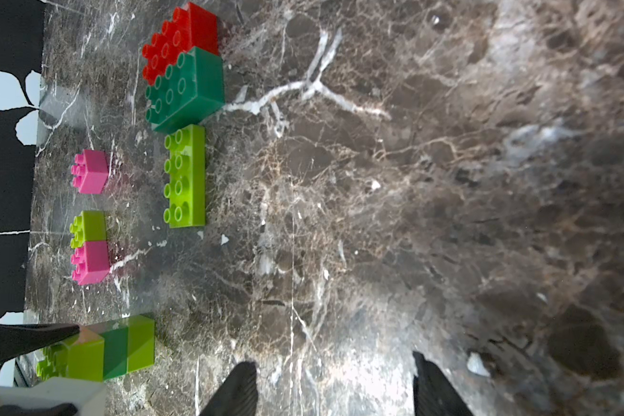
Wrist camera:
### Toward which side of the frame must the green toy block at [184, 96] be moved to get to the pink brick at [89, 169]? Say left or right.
left

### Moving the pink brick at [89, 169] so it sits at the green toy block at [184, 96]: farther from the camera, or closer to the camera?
closer

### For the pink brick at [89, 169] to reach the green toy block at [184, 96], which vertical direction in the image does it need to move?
up

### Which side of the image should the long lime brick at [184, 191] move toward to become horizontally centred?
right

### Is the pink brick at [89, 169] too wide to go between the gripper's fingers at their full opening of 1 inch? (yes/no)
yes

